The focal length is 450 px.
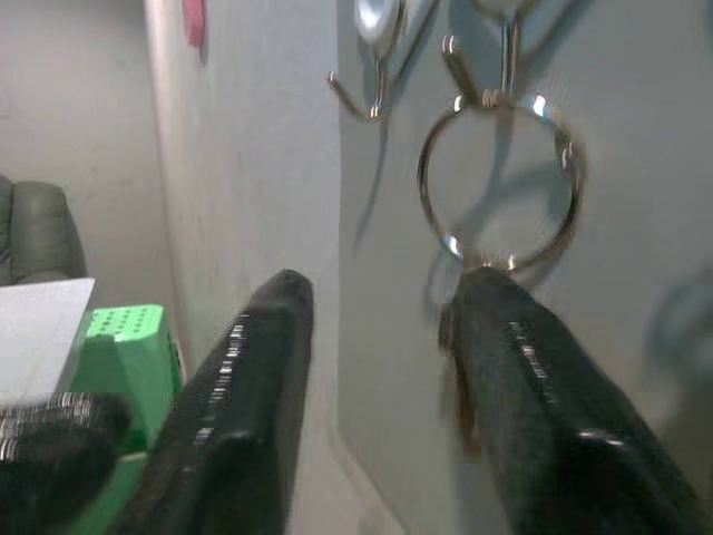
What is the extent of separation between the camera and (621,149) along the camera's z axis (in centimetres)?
7.6

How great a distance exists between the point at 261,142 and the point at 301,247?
10.4 cm

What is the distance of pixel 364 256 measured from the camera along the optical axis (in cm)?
16.9

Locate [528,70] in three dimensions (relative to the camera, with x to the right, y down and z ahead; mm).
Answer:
(35, -39, 92)

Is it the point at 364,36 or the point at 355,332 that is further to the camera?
the point at 355,332

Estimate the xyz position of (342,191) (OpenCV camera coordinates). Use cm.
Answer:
(-0.6, -2.9, 18.5)

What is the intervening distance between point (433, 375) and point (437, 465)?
0.027 metres

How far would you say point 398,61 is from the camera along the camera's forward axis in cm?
13.6

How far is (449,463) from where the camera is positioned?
0.418ft

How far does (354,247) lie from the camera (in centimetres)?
17.8

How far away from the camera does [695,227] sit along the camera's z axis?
0.066 m

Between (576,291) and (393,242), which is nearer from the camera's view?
(576,291)

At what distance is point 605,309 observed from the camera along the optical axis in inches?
3.08

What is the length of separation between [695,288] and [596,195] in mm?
22

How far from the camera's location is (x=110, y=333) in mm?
836

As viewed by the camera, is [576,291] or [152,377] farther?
[152,377]

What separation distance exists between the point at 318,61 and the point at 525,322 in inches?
6.34
